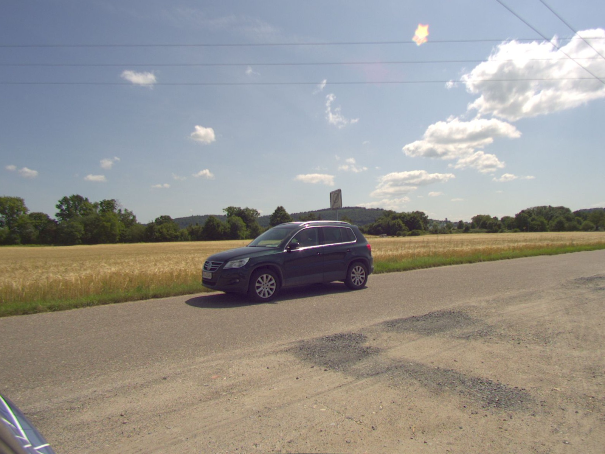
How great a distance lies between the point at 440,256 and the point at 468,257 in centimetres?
184

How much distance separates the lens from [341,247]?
8.86m

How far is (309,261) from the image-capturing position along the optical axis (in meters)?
8.30

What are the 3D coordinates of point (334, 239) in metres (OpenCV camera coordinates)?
(0.78, 0.30, 9.29)

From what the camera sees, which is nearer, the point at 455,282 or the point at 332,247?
the point at 332,247

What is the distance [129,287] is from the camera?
392 inches

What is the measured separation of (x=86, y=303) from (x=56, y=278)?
202 centimetres

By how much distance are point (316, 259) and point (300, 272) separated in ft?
1.59

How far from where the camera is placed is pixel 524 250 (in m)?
22.3

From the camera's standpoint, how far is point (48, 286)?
350 inches

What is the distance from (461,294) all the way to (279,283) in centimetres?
413

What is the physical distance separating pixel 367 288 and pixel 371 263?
0.63 metres

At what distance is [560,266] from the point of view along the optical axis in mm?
14454

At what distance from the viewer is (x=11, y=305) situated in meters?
8.14

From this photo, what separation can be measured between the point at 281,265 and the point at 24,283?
6.15 m

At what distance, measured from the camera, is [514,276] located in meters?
11.4

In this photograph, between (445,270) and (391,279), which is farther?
(445,270)

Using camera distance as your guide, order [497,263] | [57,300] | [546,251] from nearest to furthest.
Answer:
1. [57,300]
2. [497,263]
3. [546,251]

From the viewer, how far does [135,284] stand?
401 inches

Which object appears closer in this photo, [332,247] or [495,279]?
[332,247]

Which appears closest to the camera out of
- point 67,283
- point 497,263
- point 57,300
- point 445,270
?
point 57,300

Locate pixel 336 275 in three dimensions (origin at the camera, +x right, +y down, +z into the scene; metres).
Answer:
(0.80, 1.09, 8.75)

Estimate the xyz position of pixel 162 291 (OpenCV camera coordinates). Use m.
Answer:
(-3.40, 1.52, 9.30)
